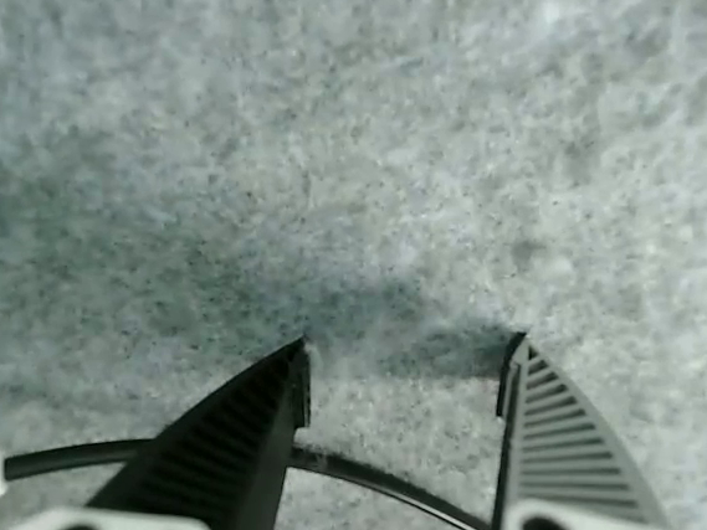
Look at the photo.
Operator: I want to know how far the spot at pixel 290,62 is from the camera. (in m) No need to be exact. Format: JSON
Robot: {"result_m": 0.09}
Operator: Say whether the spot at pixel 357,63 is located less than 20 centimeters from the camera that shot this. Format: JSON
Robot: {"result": true}
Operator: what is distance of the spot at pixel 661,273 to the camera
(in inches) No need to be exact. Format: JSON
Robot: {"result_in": 4}
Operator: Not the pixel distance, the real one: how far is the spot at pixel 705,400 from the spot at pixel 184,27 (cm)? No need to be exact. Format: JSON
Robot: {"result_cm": 13}
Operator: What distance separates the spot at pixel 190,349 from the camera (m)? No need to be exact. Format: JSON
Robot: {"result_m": 0.11}
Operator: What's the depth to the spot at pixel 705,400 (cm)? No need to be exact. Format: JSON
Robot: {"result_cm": 13}
